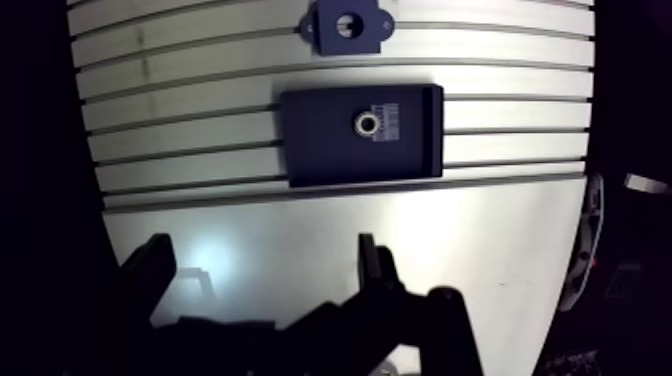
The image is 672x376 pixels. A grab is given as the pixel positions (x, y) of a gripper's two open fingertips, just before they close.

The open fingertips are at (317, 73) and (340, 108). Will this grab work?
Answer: Yes

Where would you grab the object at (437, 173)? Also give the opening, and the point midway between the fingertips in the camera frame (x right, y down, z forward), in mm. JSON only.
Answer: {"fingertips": [[360, 77], [362, 100]], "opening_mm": 31, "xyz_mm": [38, -142, 485]}

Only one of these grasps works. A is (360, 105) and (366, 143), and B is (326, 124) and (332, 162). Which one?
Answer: A

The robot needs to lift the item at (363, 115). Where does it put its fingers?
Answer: [[349, 135], [384, 111]]

